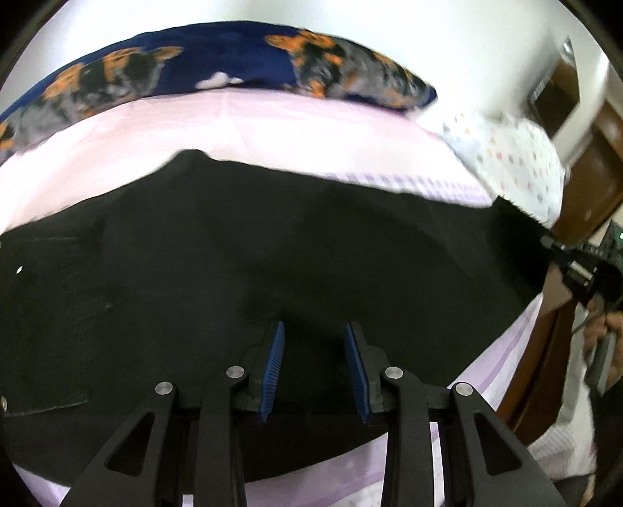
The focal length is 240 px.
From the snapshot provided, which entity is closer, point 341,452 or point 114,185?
point 341,452

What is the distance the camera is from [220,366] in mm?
111

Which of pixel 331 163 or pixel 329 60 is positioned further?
pixel 329 60

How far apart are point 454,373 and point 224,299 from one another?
182mm

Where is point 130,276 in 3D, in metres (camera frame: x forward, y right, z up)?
(0.116, -0.112, -0.008)

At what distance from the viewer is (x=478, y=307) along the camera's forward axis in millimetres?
200

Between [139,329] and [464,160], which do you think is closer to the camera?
[139,329]

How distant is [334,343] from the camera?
0.454 ft

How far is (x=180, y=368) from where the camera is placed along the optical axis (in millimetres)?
104

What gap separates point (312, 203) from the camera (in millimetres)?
199

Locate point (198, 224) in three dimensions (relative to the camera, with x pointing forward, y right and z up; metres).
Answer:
(0.149, -0.078, 0.026)

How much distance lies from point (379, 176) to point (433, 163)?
188mm

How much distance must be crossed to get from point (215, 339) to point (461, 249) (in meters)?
0.27

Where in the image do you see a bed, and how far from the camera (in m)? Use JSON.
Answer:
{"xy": [273, 128], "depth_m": 0.259}

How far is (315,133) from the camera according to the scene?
0.924 feet

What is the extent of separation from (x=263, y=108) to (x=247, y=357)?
1.083 ft

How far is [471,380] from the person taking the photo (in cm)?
16.4

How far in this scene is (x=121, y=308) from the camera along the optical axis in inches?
4.19
